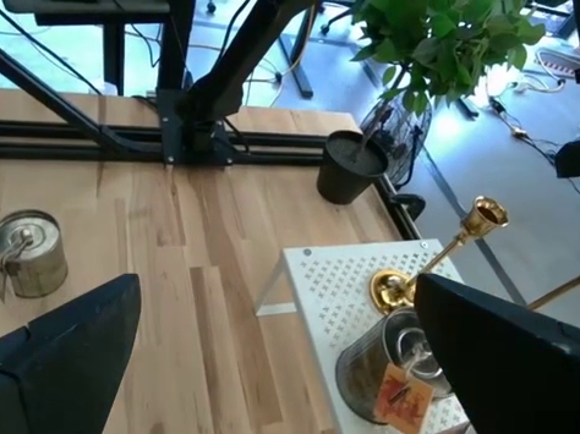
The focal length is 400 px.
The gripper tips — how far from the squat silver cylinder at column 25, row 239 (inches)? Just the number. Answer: 17.7
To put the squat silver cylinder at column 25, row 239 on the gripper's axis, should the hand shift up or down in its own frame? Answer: down
